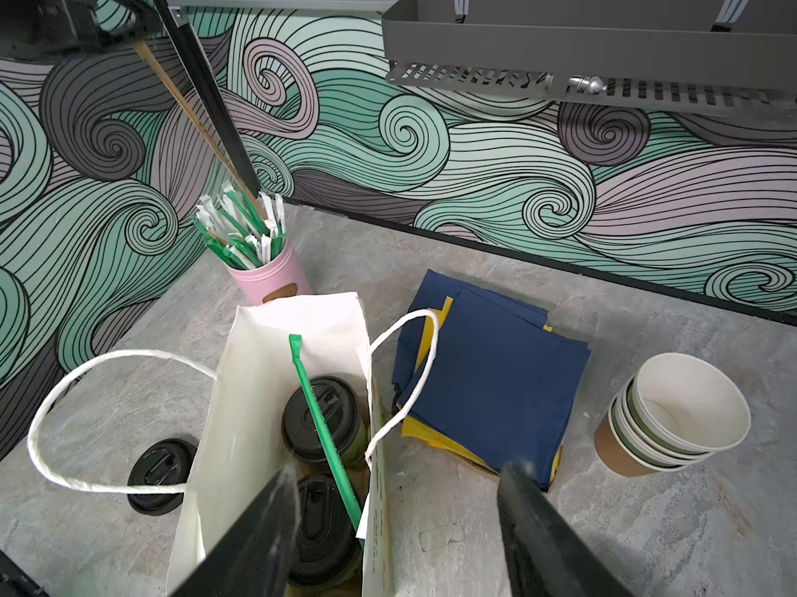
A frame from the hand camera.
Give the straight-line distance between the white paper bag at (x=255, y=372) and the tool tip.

Distance from the fingertips to the white paper bag at (x=255, y=372): 259 millimetres.

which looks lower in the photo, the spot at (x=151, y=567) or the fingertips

The spot at (x=151, y=567) is lower in the photo.

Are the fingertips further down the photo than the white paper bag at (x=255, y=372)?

Yes.

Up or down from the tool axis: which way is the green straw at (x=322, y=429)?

In gripper coordinates, the vertical direction toward the green straw at (x=322, y=429) is down.

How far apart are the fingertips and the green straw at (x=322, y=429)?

The separation between the fingertips and the green straw at (x=322, y=429) measures 241 millimetres.

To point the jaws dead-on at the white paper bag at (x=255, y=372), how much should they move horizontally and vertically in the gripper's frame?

Aligning the claw with the white paper bag at (x=255, y=372) in the tool frame takes 129 millimetres left and 117 millimetres down.

